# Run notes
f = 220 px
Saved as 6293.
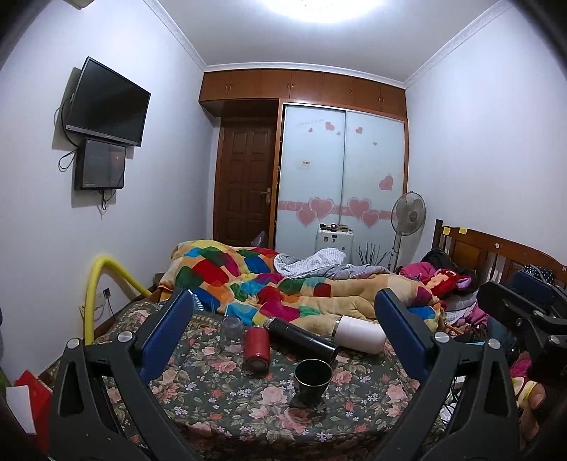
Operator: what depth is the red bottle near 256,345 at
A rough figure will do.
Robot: 45 centimeters
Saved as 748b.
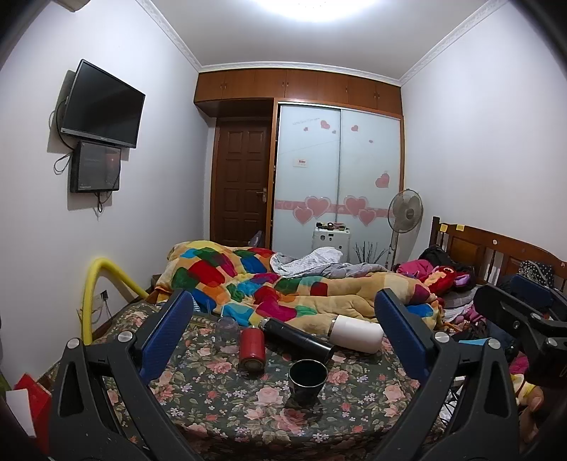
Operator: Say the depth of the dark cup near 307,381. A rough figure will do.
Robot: 36 centimeters
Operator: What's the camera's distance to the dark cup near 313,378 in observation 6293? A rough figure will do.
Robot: 36 centimeters
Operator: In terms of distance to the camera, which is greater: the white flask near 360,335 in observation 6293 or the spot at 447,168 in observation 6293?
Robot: the spot at 447,168 in observation 6293
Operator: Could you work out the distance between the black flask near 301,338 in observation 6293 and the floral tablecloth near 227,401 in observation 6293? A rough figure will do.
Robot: 23 centimeters
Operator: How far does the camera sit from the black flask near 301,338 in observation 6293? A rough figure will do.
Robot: 48 centimeters
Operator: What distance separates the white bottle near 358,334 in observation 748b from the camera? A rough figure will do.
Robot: 48 centimeters
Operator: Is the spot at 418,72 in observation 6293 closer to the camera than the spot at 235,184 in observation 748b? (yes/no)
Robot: yes
